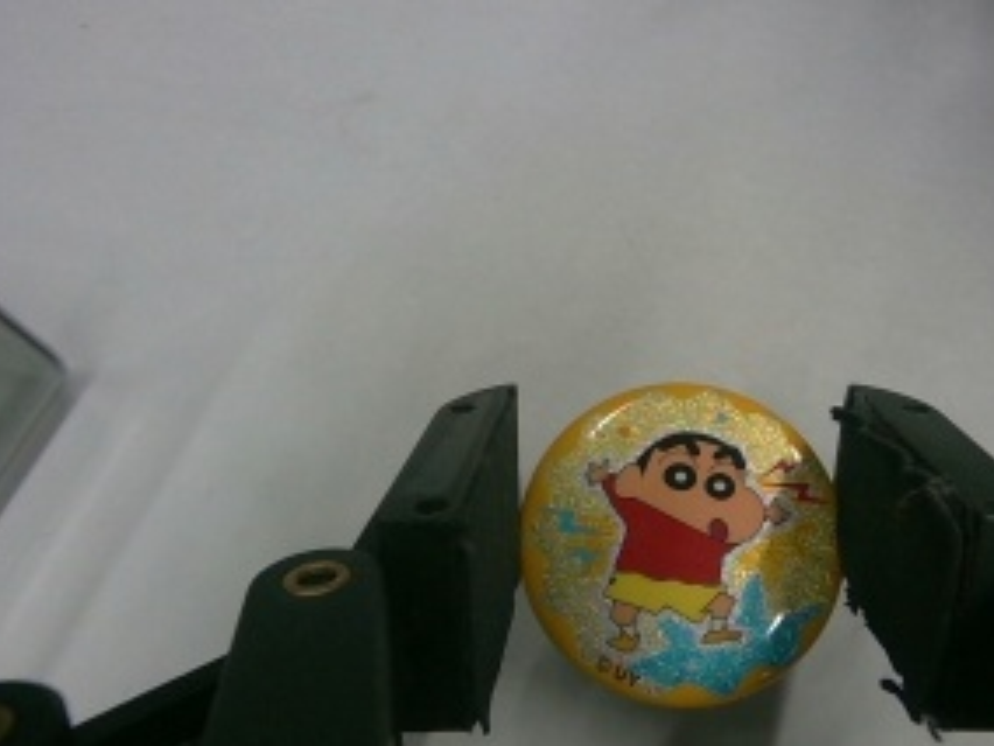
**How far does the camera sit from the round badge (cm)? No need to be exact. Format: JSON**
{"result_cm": 9}

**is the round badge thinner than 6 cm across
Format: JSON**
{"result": true}

